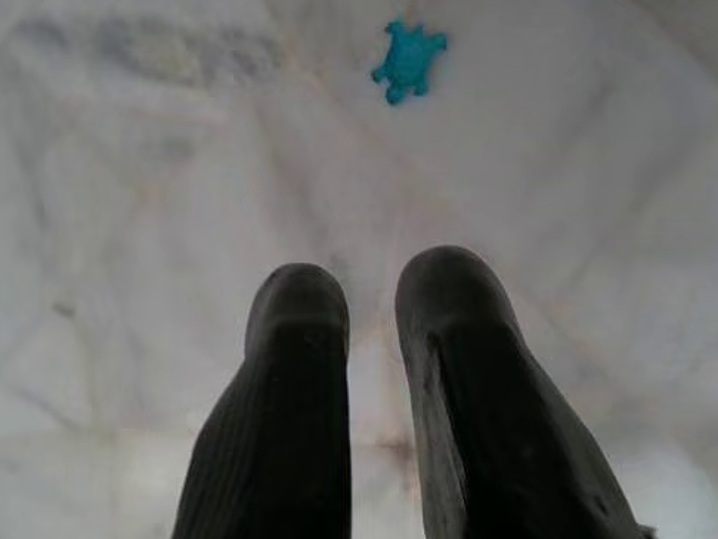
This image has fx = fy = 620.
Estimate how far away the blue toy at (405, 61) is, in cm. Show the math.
True size: about 9.7 cm
Edge pixels: (388, 101), (422, 24)
Size in the image = sqrt((422 - 388)^2 + (101 - 24)^2) = 84 px
Distance from the camera = focal length * true size / size in the image = 620 * 9.7 / 84 = 71.6 cm
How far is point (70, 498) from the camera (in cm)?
82.6
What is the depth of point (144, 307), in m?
0.804
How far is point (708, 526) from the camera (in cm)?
64.0
